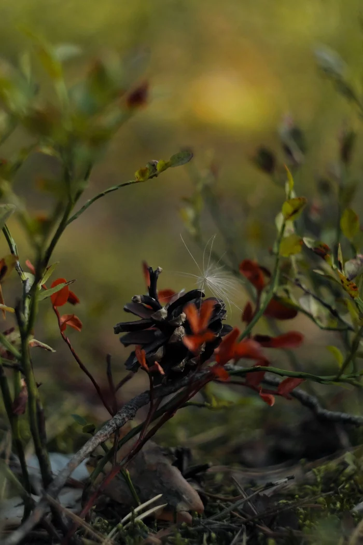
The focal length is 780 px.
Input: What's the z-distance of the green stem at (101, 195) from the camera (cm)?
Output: 27.1
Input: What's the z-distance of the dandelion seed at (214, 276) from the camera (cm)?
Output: 35.3
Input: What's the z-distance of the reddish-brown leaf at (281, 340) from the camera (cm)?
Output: 28.6
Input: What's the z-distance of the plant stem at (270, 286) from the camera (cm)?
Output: 32.5
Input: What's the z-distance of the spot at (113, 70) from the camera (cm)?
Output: 22.2
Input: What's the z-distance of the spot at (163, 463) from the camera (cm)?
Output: 32.2
